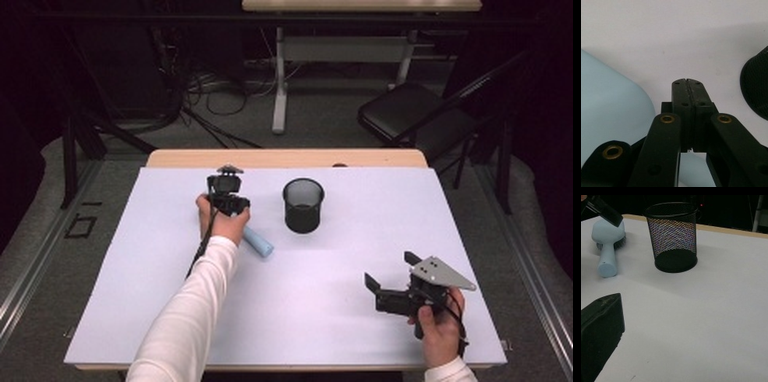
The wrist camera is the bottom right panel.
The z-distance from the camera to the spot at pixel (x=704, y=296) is 24.6 cm.
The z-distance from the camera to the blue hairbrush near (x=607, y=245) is 35.4 cm.
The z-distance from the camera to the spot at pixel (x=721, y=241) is 38.6 cm.
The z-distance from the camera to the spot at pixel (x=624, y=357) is 18.6 cm.
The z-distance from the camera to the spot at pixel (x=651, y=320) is 22.2 cm.
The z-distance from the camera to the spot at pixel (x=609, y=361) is 18.4 cm.
